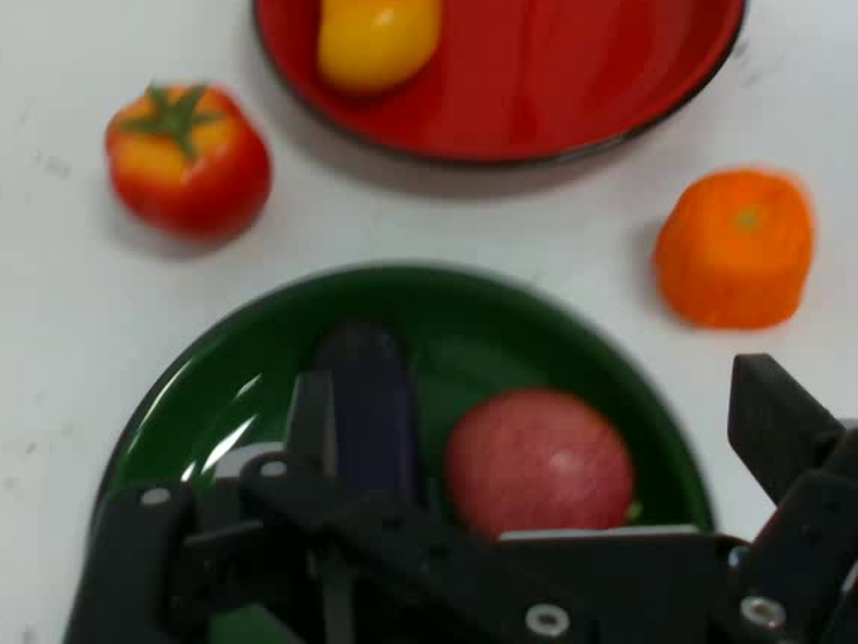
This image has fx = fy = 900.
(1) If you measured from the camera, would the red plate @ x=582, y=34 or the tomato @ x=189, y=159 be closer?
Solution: The tomato
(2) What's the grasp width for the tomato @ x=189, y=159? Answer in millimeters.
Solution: 64 millimeters
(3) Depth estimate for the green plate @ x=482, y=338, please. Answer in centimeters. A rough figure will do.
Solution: 35 centimeters
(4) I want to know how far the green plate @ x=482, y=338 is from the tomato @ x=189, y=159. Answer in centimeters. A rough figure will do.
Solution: 14 centimeters
